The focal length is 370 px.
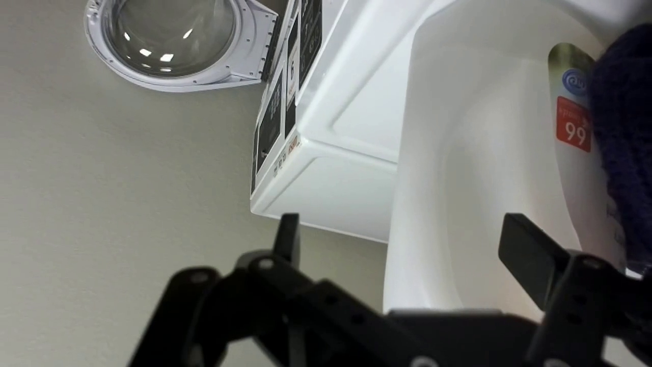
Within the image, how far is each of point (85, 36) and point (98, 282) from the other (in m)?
0.777

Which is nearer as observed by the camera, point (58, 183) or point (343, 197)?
point (343, 197)

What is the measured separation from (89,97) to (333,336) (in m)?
1.353

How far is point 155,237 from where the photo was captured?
3.730 feet

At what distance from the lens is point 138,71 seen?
1174 millimetres

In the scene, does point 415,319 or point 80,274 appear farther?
point 80,274

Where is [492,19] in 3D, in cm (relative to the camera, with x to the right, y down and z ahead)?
(9.3, -9.4, 21.3)

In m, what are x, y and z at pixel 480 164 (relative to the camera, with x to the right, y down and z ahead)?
(0.075, -0.010, 0.184)

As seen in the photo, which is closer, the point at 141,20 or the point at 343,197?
the point at 343,197

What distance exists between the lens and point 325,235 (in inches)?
48.65

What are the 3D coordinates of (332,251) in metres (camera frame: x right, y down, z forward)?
(0.012, 0.222, 1.233)

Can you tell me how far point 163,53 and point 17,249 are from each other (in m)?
0.707

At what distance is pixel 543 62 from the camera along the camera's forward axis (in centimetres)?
19.8

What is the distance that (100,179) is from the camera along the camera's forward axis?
44.50 inches

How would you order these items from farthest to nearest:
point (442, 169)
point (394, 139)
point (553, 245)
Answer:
point (394, 139) > point (442, 169) > point (553, 245)

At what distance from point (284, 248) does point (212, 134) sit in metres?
1.188

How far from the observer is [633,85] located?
0.569 feet

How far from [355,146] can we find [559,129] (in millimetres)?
308

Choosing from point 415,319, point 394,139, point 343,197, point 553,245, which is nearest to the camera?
point 415,319

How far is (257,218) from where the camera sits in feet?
4.023

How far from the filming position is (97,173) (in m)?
1.132

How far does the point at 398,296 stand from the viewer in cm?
17.9

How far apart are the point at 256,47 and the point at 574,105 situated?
1176mm
